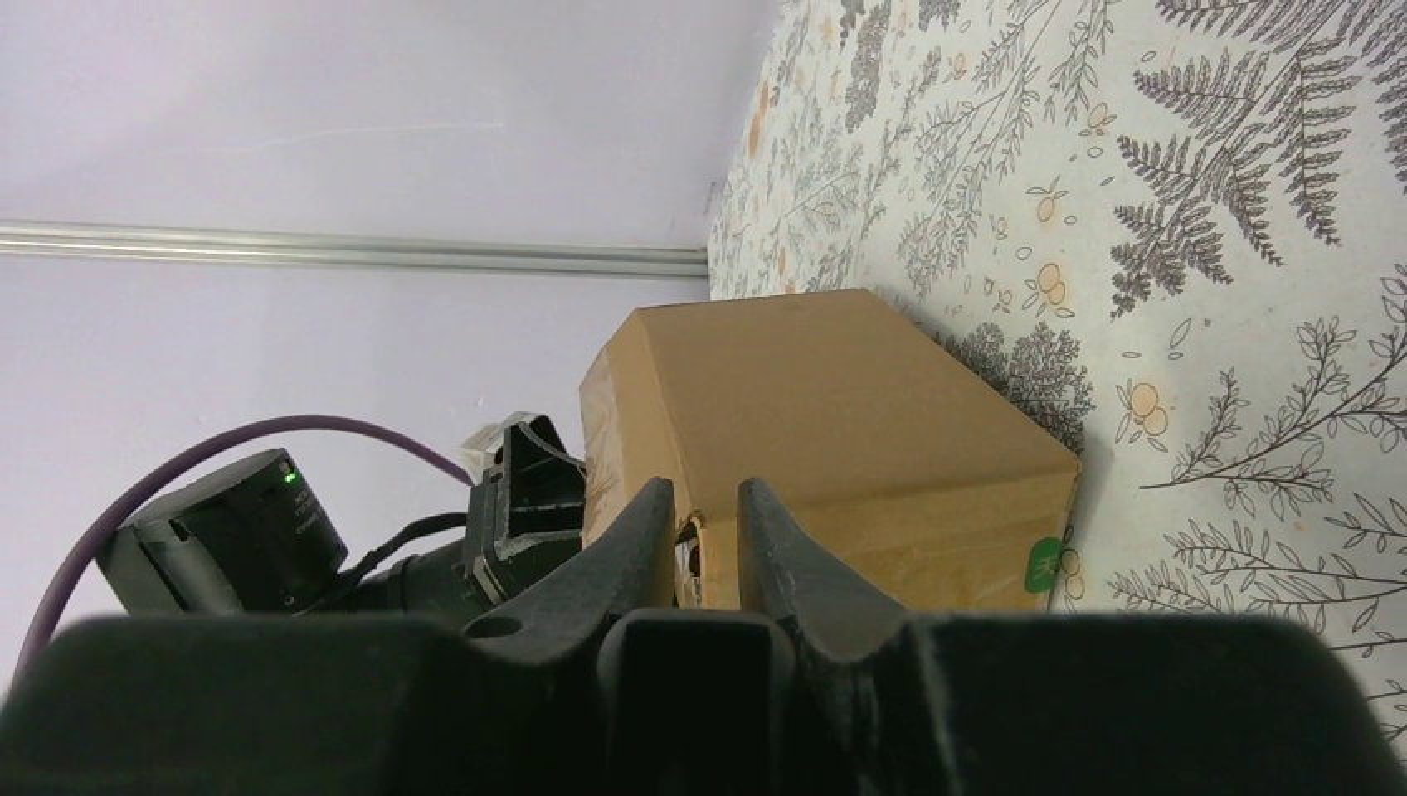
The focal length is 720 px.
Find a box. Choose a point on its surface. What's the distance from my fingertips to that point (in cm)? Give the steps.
Where the fingertips would meet: at (706, 494), depth ≈ 14.9 cm
Box: at (793, 390), depth ≈ 25.3 cm
Ahead = object depth − fingertip depth = 25.3 − 14.9 = 10.4 cm
Right of the fingertips ≈ 3.0 cm
Down from the fingertips ≈ -2.4 cm
Total distance = √(ahead² + right² + down²) = √(10.4² + 3.0² + (-2.4)²) = 11.1 cm
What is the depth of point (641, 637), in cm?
6.2
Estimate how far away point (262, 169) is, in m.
0.757
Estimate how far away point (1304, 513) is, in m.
0.158
